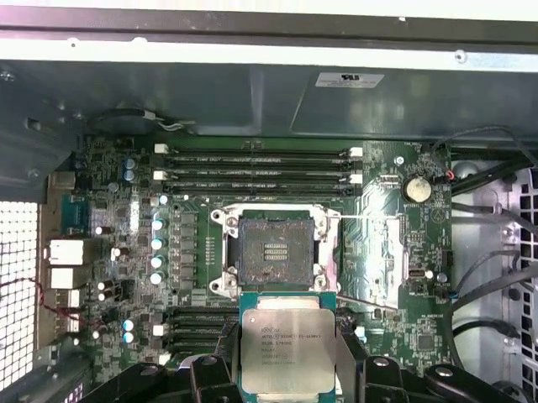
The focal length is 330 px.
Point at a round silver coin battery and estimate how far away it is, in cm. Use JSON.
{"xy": [416, 189], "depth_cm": 26.5}
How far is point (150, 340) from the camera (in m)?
0.26
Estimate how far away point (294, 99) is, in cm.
18.6
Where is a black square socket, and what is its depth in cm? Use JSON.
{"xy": [275, 251], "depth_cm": 26.3}
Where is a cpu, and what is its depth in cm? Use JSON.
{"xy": [287, 352], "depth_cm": 15.2}
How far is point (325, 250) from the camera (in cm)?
25.8
